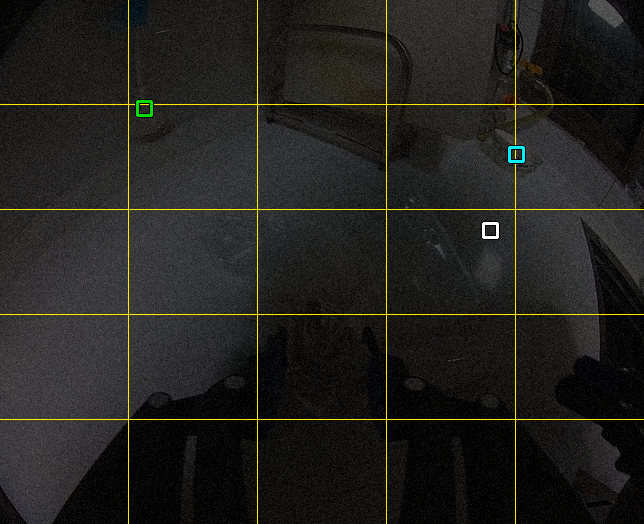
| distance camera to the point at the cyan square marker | 33.6 centimetres. |
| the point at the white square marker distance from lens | 25.5 centimetres. |
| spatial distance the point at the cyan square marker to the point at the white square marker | 23.3 centimetres. |
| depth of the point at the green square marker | 20.4 centimetres. |
